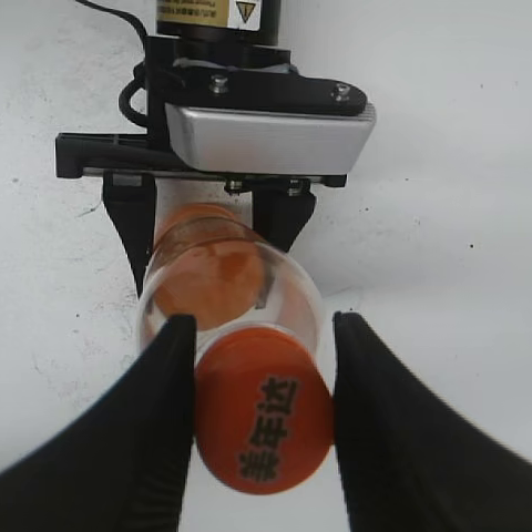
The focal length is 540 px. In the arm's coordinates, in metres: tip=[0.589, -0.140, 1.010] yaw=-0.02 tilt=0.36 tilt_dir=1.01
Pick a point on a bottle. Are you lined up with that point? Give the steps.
Bottle: at (263, 398)
Where the gripper would land: (266, 359)
Offset right in the picture ≈ -0.004 m
Offset up in the picture ≈ -0.003 m
Picture right, in the arm's axes = (cos(yaw), sin(yaw)) = (cos(-0.02), sin(-0.02)) = (1.000, -0.020)
Picture up, in the arm's axes = (-sin(yaw), cos(yaw)) = (0.020, 1.000)
Move = offset right · picture right + offset up · picture up = -0.004 · (1.000, -0.020) + (-0.003) · (0.020, 1.000) = (-0.004, -0.003) m
Goal = tip + move = (0.589, -0.140) + (-0.004, -0.003) = (0.585, -0.143) m
Length of the move = √((-0.004)² + (-0.003)²) = 0.005 m
Lined up (within 0.02 m)? 0.005 < 0.02, so yes
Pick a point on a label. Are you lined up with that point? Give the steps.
Label: at (228, 17)
Where the gripper would land: (266, 359)
Offset right in the picture ≈ 0.010 m (as if seen from straight overhead; perspective puts the point's pixel left of the landing spot)
Offset up in the picture ≈ 0.108 m
Picture right, in the arm's axes = (cos(yaw), sin(yaw)) = (cos(-0.02), sin(-0.02)) = (1.000, -0.020)
Picture up, in the arm's axes = (-sin(yaw), cos(yaw)) = (0.020, 1.000)
Move = offset right · picture right + offset up · picture up = 0.010 · (1.000, -0.020) + 0.108 · (0.020, 1.000) = (0.012, 0.108) m
Goal = tip + move = (0.589, -0.140) + (0.012, 0.108) = (0.601, -0.032) m
Length of the move = √(0.012² + 0.108²) = 0.109 m
Lined up (within 0.02 m)? 0.109 ≥ 0.02, so no
